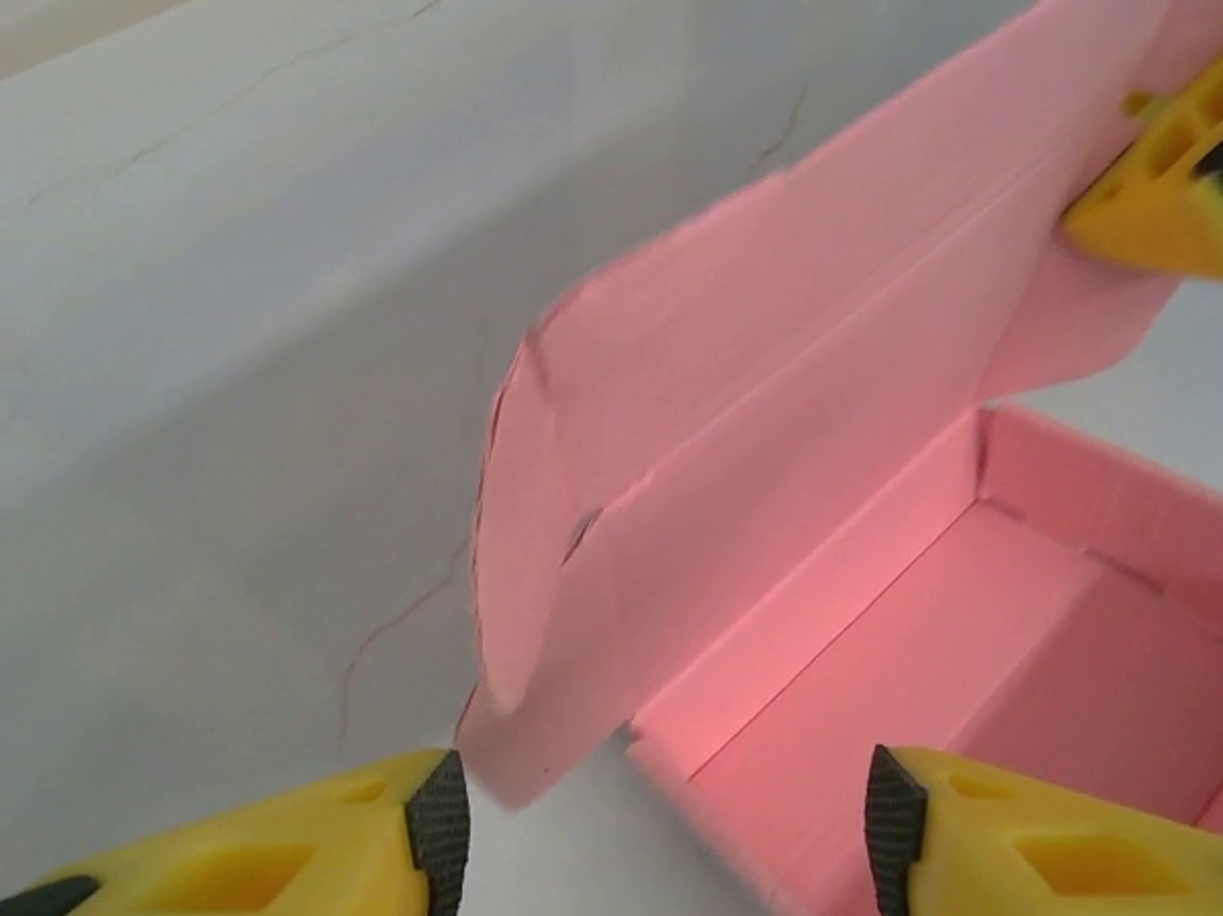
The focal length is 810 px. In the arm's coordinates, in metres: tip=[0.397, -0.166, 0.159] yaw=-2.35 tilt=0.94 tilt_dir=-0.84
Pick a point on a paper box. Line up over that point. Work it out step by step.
Paper box: pixel (774, 624)
Spot straight below the gripper: (634, 859)
Gap right in the image ≈ 0.039 m
Gap up in the image ≈ 0.058 m
Image right, in the arm's axes = (cos(yaw), sin(yaw)) = (cos(-2.35), sin(-2.35)) = (-0.703, -0.711)
Image up, in the arm's axes = (-sin(yaw), cos(yaw)) = (0.711, -0.703)
Move = gap right × image right + gap up × image up = 0.039 × (-0.703, -0.711) + 0.058 × (0.711, -0.703) = (0.014, -0.069) m
New position = tip + move = (0.397, -0.166) + (0.014, -0.069) = (0.411, -0.235) m
Distance to move = √(0.014² + (-0.069)²) = 0.070 m
Lined up before the move (within 0.02 m)? 0.070 ≥ 0.02, so no
